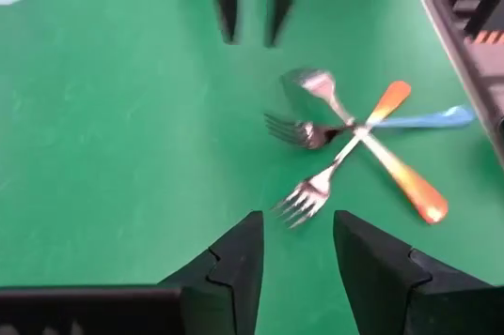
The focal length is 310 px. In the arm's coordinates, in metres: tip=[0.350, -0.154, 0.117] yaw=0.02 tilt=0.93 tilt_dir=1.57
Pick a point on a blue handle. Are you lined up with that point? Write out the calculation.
Blue handle: pixel (457, 116)
Where the gripper would land if lowered vertically: (282, 294)
Offset right in the picture ≈ 0.170 m
Offset up in the picture ≈ 0.158 m
Picture right, in the arm's axes = (cos(yaw), sin(yaw)) = (cos(0.02), sin(0.02)) = (1.000, 0.020)
Picture up, in the arm's axes = (-sin(yaw), cos(yaw)) = (-0.020, 1.000)
Move = offset right × picture right + offset up × picture up = 0.170 × (1.000, 0.020) + 0.158 × (-0.020, 1.000) = (0.167, 0.161) m
Target = tip + move = (0.350, -0.154) + (0.167, 0.161) = (0.517, 0.007) m
Length of the move = √(0.167² + 0.161²) = 0.232 m
Lined up (within 0.02 m)? 0.232 ≥ 0.02, so no
